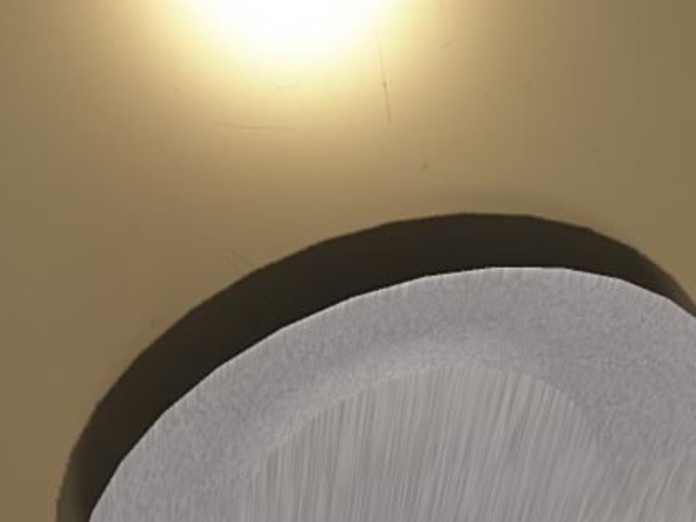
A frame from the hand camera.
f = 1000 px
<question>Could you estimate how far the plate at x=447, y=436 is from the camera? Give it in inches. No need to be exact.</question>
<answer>Roughly 11 in from the viewpoint.</answer>
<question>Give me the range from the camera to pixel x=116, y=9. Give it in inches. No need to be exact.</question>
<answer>Close to 8 in.</answer>
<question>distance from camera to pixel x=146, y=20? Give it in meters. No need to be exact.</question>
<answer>Pixel x=146, y=20 sits about 0.20 m away.</answer>
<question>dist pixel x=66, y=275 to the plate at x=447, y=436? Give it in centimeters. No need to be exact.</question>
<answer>About 12 cm apart.</answer>
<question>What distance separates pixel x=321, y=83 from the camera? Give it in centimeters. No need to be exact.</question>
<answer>Close to 22 cm.</answer>
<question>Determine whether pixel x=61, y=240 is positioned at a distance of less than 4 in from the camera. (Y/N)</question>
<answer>N</answer>
